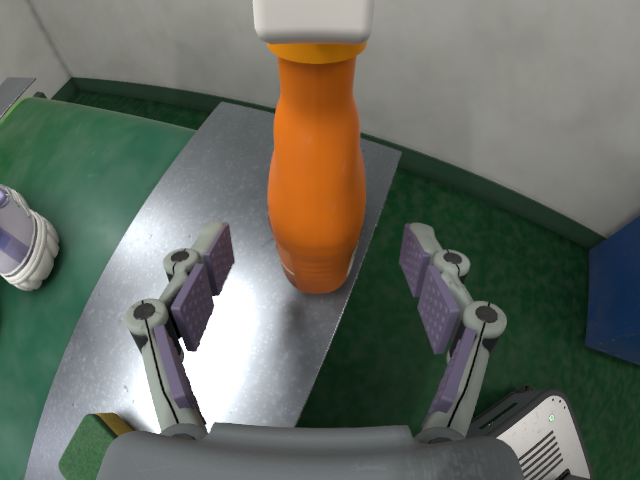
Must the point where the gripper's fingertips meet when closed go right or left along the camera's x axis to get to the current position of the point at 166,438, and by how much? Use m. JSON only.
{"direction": "left", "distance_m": 0.026}

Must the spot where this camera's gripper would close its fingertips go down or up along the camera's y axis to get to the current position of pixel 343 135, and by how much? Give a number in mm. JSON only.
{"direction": "up", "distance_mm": 46}

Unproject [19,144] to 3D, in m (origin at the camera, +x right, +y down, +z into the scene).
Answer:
(-0.452, -0.144, 0.309)

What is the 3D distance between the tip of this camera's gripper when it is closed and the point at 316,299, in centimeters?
8.7

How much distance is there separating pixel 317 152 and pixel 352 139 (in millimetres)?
15

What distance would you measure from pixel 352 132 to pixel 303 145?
20 millimetres

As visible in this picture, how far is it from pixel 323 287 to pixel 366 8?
17.0 centimetres

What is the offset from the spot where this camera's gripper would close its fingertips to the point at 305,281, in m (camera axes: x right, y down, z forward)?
(-0.007, 0.018, 0.051)

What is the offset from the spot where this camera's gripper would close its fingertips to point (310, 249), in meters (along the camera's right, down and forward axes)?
(-0.003, -0.002, 0.008)

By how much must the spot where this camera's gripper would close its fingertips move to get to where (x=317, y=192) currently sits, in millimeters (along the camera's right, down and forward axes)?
(1, -26, -13)

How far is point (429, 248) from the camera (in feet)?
0.40

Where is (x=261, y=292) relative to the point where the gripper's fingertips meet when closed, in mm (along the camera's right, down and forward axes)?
(-40, 31, 81)

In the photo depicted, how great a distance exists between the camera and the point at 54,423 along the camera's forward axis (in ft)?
0.55

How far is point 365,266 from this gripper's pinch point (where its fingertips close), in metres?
0.96

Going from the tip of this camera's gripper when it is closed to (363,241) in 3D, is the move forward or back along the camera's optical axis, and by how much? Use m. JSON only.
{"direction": "forward", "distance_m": 0.098}

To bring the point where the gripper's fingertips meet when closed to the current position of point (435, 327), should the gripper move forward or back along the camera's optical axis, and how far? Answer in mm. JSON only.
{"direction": "back", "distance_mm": 36}

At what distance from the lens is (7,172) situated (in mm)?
287

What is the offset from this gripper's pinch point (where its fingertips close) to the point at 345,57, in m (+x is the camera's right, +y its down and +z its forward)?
(0.009, -0.061, -0.057)

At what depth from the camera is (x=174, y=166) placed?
0.27 meters

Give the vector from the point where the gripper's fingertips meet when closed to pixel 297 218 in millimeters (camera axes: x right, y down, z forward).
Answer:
(-8, -16, -4)
